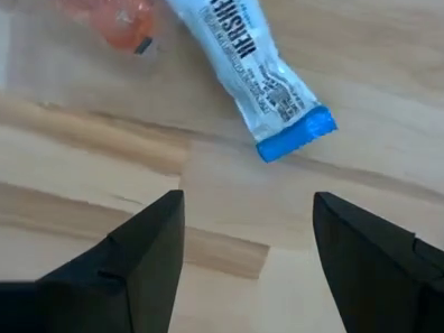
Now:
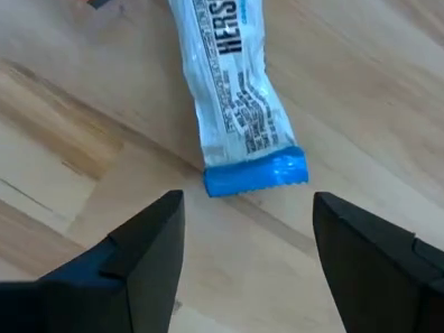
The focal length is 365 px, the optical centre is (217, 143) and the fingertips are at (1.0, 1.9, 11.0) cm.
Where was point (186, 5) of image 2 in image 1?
[206, 32]
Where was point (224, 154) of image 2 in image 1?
[268, 128]
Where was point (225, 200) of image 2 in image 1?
[279, 160]
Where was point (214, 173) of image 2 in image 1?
[264, 144]
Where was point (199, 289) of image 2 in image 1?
[280, 233]
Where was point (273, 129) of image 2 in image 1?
[298, 99]
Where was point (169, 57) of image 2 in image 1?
[204, 71]
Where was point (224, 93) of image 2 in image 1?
[253, 86]
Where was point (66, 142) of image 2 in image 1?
[148, 155]
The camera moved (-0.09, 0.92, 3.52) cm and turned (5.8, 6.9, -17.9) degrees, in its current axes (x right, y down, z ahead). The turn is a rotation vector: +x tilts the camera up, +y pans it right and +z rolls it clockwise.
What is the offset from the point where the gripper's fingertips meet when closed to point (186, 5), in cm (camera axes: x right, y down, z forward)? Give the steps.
Match in image 1: (206, 32)
Lens distortion: small
Without the rotation = (206, 32) rotated by (-5.8, -6.9, 17.9) degrees = (192, 65)
Parallax in y = 65 − 5 = 60 px
Pixels from centre = 65 − 143 = -78 px
Depth = (focal length × move down − pixels from centre × move ahead) ÷ parallax = (365 × 0.92 − (-78) × 3.52) ÷ 60 = (335.8 − (-274.56)) ÷ 60 = 610.36 ÷ 60 = 10.2 cm
Right of the camera = (x − centre x) × depth ÷ focal length = (186 − 217) × 10.2 ÷ 365 = -0.9 cm
Down from the camera = (y − centre y) × depth ÷ focal length = (5 − 143) × 10.2 ÷ 365 = -3.9 cm
From the fingertips = (right, down, depth) − fingertips = (-0.9, -3.9, 10.2) − (1.0, 1.9, 11.0) = (-1.9, -5.8, -0.8) cm
Is that point where the fingertips would close? no
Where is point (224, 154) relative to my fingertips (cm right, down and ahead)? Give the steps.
Match in image 1: (268, 128)
Lens distortion: small
Without the rotation = (268, 128) rotated by (-5.8, -6.9, 17.9) degrees = (221, 174)
Parallax in y = 174 − 154 = 20 px
Pixels from centre = 174 − 143 = 31 px
Depth = (focal length × move down − pixels from centre × move ahead) ÷ parallax = (365 × 0.92 − 31 × 3.52) ÷ 20 = (335.8 − 109.12) ÷ 20 = 226.68 ÷ 20 = 11.3 cm
Right of the camera = (x − centre x) × depth ÷ focal length = (224 − 217) × 11.3 ÷ 365 = 0.2 cm
Down from the camera = (y − centre y) × depth ÷ focal length = (154 − 143) × 11.3 ÷ 365 = 0.3 cm
From the fingertips = (right, down, depth) − fingertips = (0.2, 0.3, 11.3) − (1.0, 1.9, 11.0) = (-0.8, -1.6, 0.3) cm
Is that point where the fingertips would close? maybe
